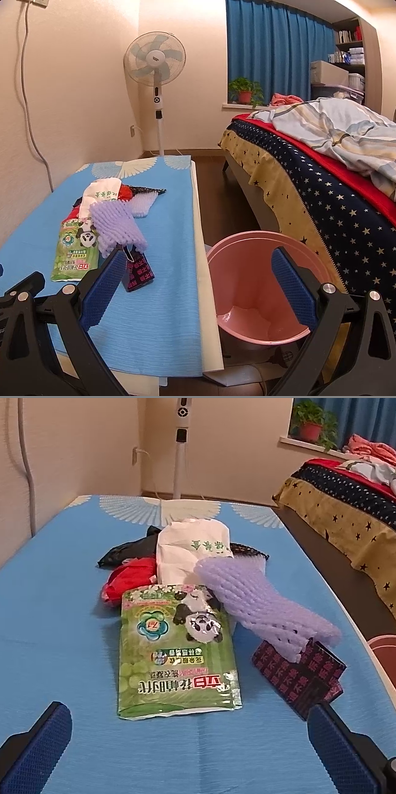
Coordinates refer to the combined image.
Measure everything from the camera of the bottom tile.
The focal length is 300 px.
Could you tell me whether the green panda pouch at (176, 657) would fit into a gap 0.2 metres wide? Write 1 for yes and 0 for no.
1
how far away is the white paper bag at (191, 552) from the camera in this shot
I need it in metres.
0.309 metres
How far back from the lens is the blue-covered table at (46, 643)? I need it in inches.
10.3 inches
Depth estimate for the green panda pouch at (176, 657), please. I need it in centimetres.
24.7 centimetres
